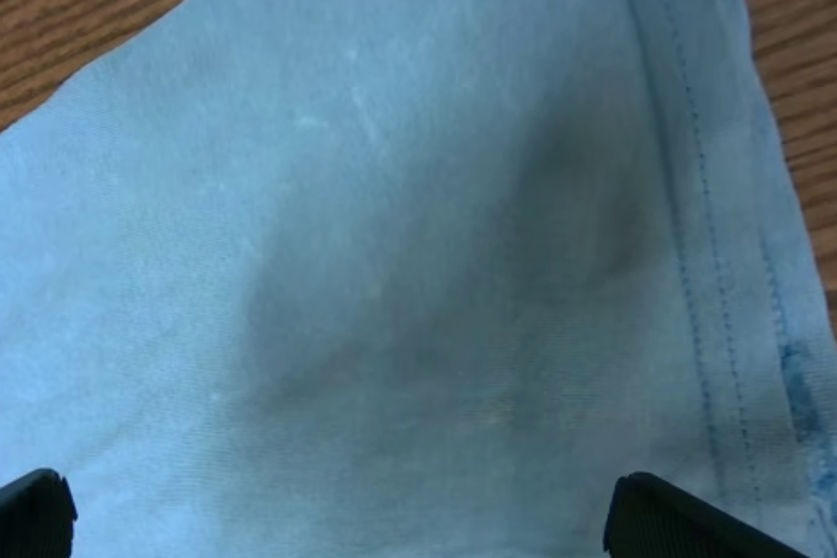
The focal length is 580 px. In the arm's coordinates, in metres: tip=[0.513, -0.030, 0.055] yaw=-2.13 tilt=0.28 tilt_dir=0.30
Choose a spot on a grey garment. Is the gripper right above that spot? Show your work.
Grey garment: at (366, 281)
Spot straight below the gripper: (388, 372)
Gap right in the picture ≈ -0.006 m
Gap up in the picture ≈ 0.023 m
Picture right, in the arm's axes = (cos(yaw), sin(yaw)) = (cos(-2.13), sin(-2.13)) = (-0.531, -0.848)
Picture up, in the arm's axes = (-sin(yaw), cos(yaw)) = (0.848, -0.531)
Move = gap right × picture right + gap up × picture up = -0.006 × (-0.531, -0.848) + 0.023 × (0.848, -0.531) = (0.023, -0.007) m
New position = tip + move = (0.513, -0.030) + (0.023, -0.007) = (0.536, -0.037) m
Length of the move = √(0.023² + (-0.007)²) = 0.024 m
Lined up (within 0.02 m)? 0.024 ≥ 0.02, so no
